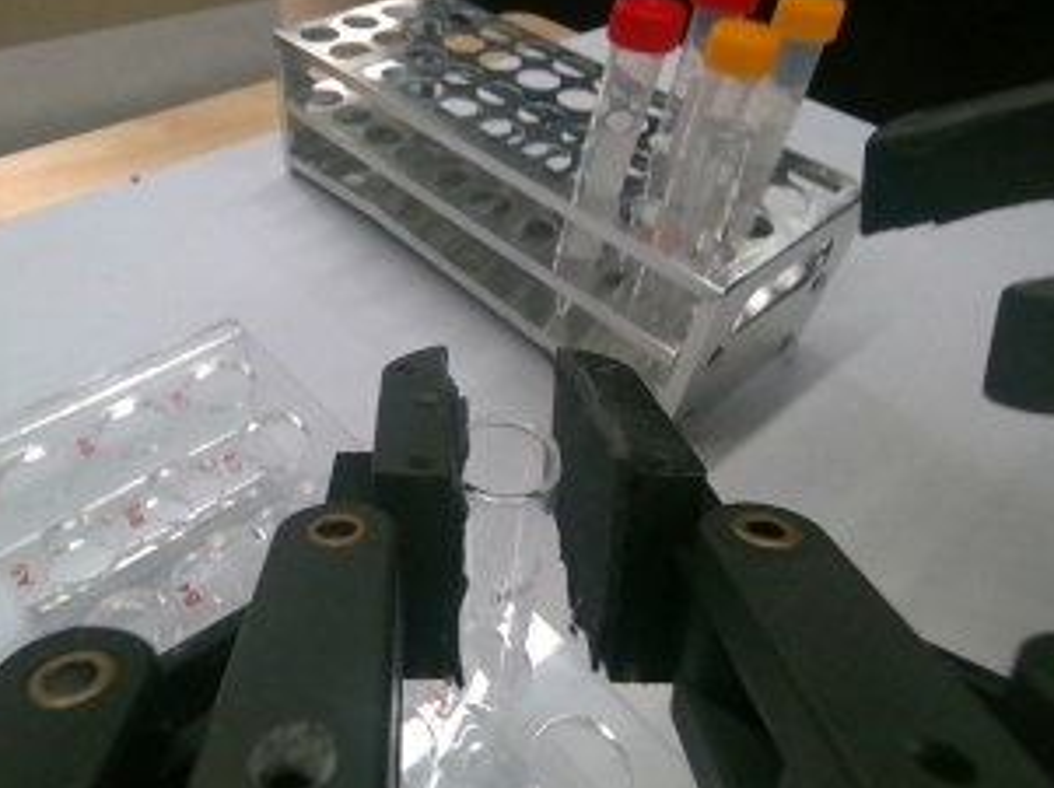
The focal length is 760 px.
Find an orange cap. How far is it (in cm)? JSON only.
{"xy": [740, 50], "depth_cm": 22.4}
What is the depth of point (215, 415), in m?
0.18
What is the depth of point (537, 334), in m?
0.30
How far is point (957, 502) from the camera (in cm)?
26.7
